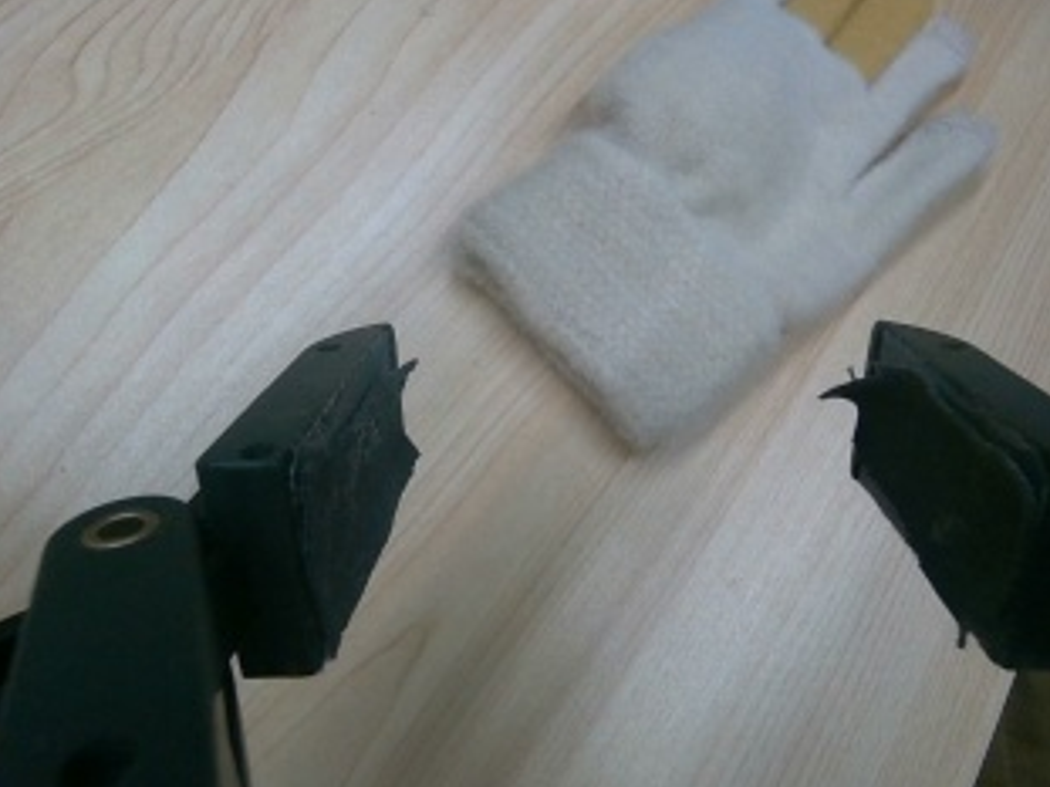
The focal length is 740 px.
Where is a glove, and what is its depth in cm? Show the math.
Pixel: (710, 214)
Endpoints: (626, 63), (851, 292)
Span in pixels = sqrt((851 - 626)**2 + (292 - 63)**2) = 321 px
True span ~ 8.6 cm
Distance from the camera = focal length * true span / span in pixels = 740 * 8.6 / 321 = 19.8 cm
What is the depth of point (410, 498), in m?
0.17
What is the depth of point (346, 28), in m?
0.21
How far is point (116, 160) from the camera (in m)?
0.18
